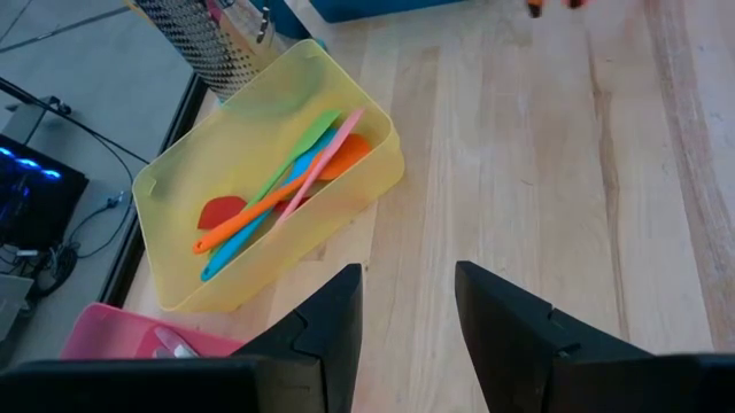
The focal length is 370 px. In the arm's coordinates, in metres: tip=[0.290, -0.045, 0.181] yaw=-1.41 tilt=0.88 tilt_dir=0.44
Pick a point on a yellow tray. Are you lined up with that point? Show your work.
Yellow tray: at (223, 160)
Where the gripper would land if lowered straight down: (469, 353)
Offset right in the image ≈ -0.258 m
Offset up in the image ≈ 0.226 m
Image right, in the arm's axes = (cos(yaw), sin(yaw)) = (cos(-1.41), sin(-1.41)) = (0.160, -0.987)
Image up, in the arm's axes = (-sin(yaw), cos(yaw)) = (0.987, 0.160)
Move = offset right × image right + offset up × image up = -0.258 × (0.160, -0.987) + 0.226 × (0.987, 0.160) = (0.182, 0.291) m
Target = tip + move = (0.290, -0.045) + (0.182, 0.291) = (0.472, 0.246) m
Length of the move = √(0.182² + 0.291²) = 0.343 m
Lined up (within 0.02 m)? 0.343 ≥ 0.02, so no
